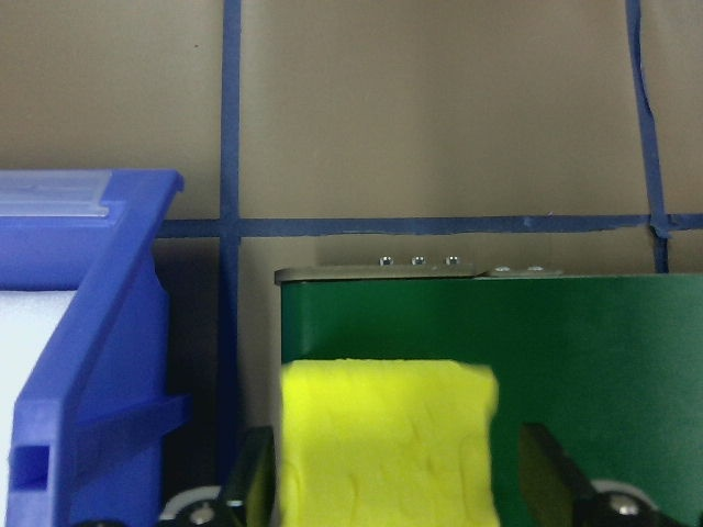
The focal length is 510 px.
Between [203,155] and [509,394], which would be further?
[203,155]

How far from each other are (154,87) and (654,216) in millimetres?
291

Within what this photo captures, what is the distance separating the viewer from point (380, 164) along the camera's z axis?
0.931 ft

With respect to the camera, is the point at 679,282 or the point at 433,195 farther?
the point at 433,195

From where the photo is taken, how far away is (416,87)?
29.3 centimetres

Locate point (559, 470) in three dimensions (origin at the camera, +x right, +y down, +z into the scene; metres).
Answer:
(0.048, 0.048, 0.119)

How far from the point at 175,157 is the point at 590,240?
234mm

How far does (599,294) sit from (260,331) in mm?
160

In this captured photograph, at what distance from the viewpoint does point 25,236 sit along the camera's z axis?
0.205 meters

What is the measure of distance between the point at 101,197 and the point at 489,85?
0.216 metres

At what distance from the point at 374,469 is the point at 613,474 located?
96 millimetres

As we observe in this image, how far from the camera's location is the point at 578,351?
0.202 m

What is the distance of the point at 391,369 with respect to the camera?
184 mm

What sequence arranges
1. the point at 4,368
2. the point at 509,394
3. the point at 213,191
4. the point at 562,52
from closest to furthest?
the point at 509,394, the point at 4,368, the point at 213,191, the point at 562,52

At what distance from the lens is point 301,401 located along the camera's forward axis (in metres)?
0.176

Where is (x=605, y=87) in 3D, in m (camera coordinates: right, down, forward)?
(0.148, -0.105, 0.300)

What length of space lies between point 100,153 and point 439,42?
0.661ft

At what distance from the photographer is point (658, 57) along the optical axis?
30.6 cm

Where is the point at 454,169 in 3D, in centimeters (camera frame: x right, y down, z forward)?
(5.5, -5.3, 28.6)

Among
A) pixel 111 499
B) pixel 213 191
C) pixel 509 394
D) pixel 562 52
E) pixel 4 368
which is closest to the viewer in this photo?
pixel 111 499

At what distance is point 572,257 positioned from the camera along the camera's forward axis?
282mm

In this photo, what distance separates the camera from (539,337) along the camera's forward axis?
202mm

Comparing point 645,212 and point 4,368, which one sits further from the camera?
point 645,212
